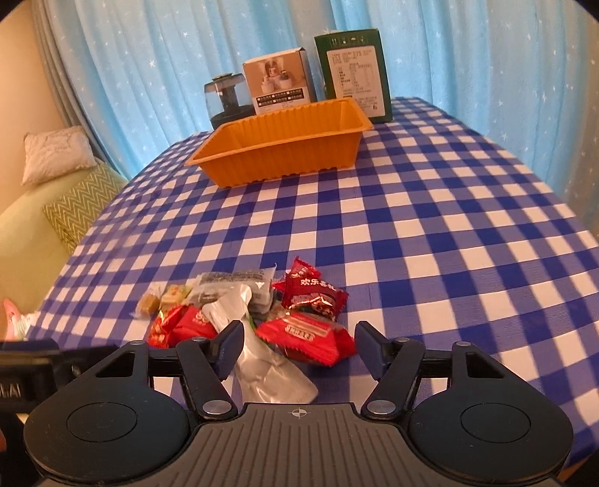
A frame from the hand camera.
Q1. depth from camera for the red pack located at 305,331
A rough figure will do.
A1. 16 cm

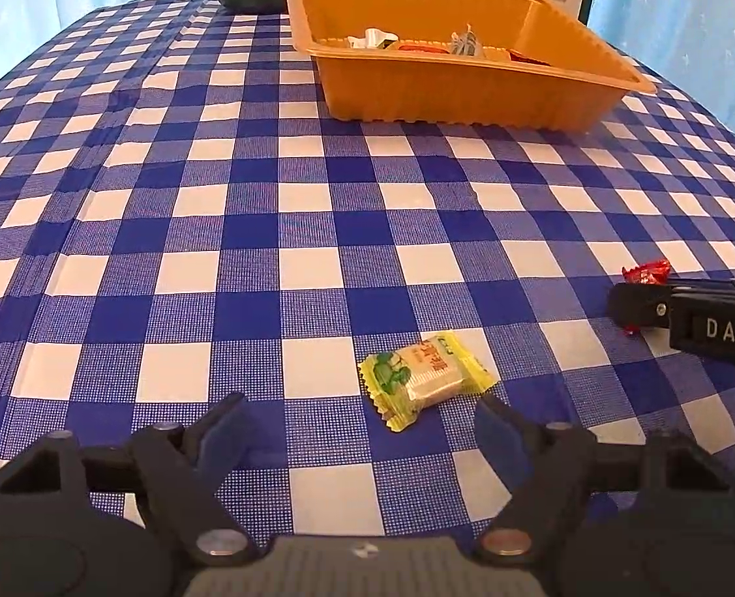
Q2. depth from camera for the yellow-green wrapped sweet located at 425,378
A rough figure will do.
A2. 17 cm

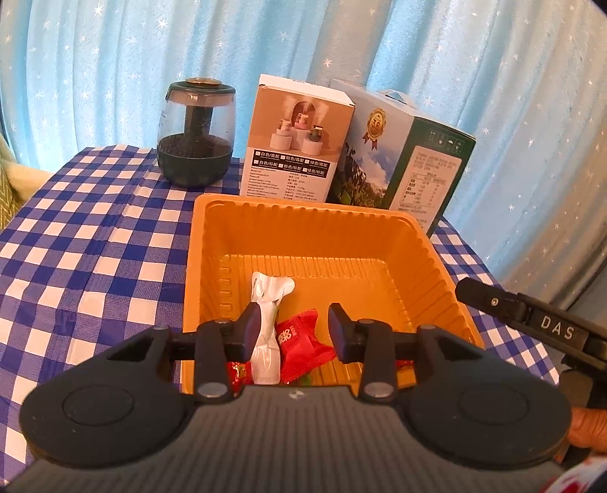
Q3. depth from camera for the blue-and-white checked worktop located at 76,242
A rough figure will do.
A3. 27 cm

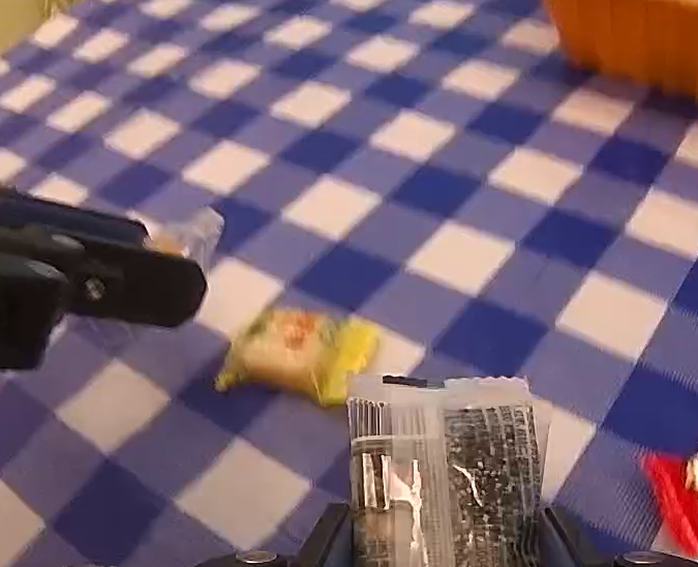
Q4. depth from camera for the yellow-green snack located at 300,353
A rough figure will do.
A4. 22 cm

